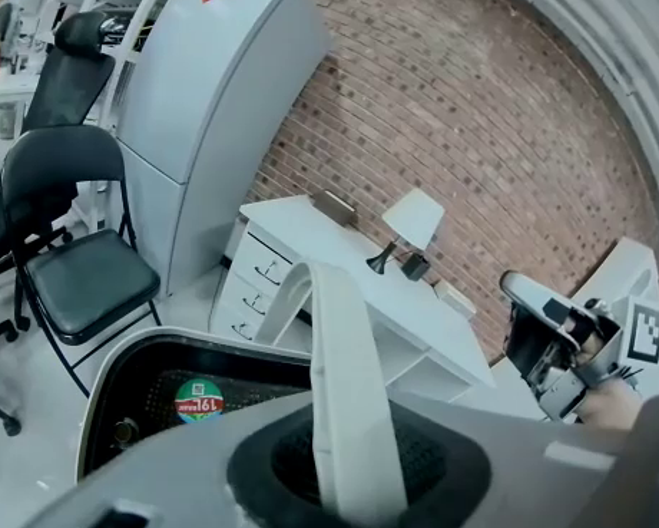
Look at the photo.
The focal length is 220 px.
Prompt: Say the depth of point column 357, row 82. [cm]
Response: 94.5 cm.

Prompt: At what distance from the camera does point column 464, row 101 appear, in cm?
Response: 83.9 cm.

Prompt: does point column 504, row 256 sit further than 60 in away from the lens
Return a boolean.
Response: False

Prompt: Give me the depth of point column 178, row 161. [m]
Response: 0.673 m.

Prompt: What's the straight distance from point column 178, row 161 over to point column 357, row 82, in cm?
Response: 92.4 cm.

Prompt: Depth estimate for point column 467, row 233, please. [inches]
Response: 42.5 in.

